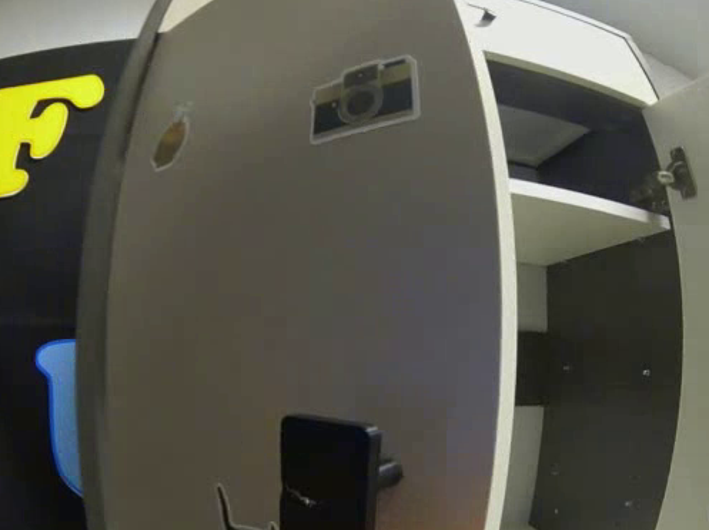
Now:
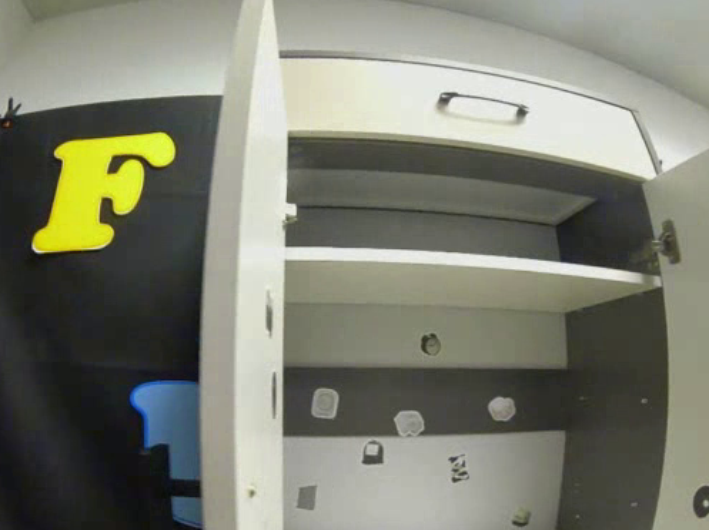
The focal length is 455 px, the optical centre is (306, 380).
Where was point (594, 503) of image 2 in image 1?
[576, 497]
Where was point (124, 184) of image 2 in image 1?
[45, 128]
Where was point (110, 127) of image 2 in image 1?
[41, 73]
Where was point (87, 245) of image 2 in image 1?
[0, 193]
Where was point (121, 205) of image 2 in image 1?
[40, 149]
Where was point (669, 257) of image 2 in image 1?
[681, 191]
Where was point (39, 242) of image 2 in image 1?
out of view
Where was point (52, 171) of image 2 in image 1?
out of view
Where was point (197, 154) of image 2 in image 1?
[127, 91]
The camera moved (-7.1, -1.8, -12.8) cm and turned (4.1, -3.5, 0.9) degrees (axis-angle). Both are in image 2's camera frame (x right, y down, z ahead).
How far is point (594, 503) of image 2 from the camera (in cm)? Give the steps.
In image 1: (576, 497)
Lens distortion: too large to triangulate
Depth by eye: about 60.6 cm
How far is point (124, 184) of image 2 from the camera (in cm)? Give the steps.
In image 1: (45, 128)
Lens distortion: too large to triangulate
Depth by eye: about 79.8 cm
